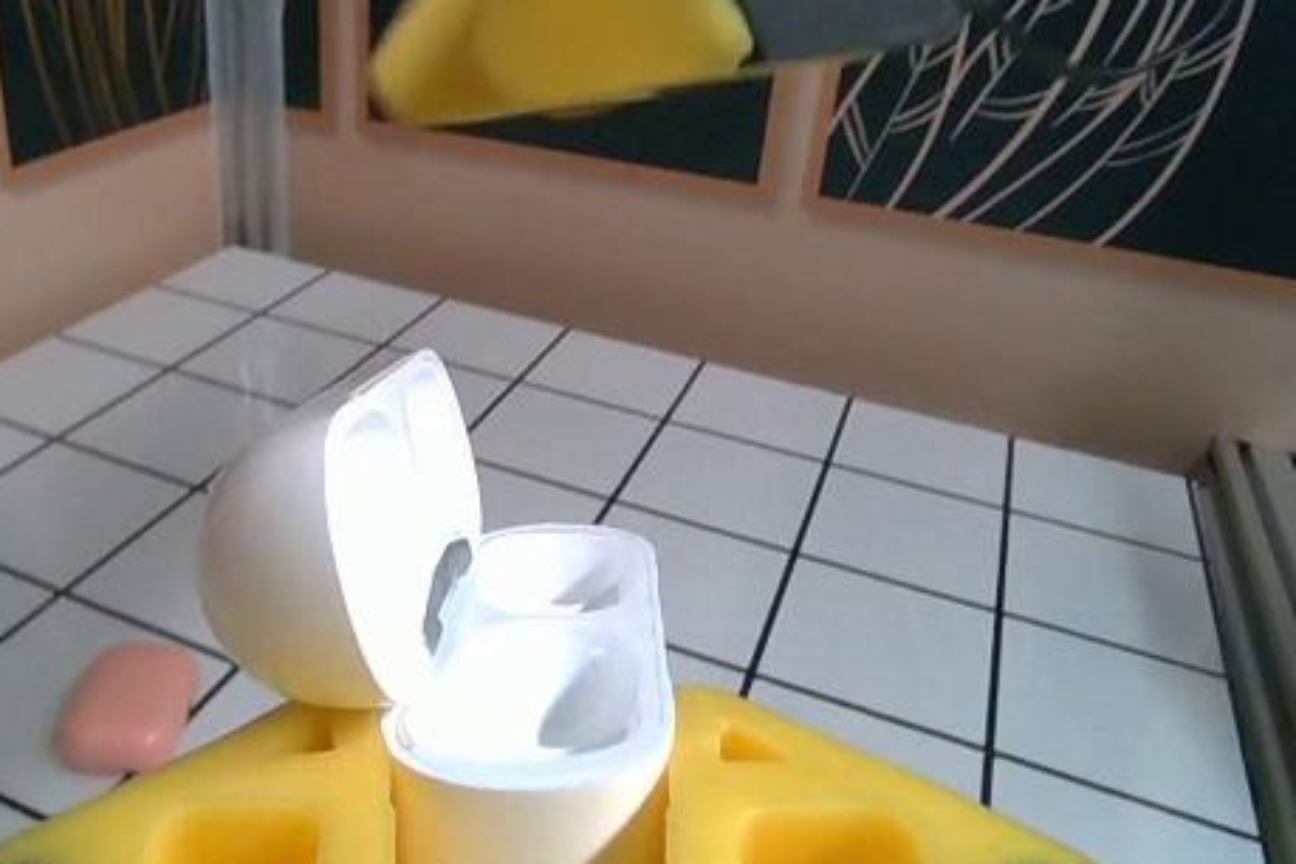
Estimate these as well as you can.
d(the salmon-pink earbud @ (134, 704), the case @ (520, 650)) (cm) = 39
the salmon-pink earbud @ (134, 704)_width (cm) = 5
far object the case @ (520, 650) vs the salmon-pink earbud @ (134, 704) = salmon-pink earbud
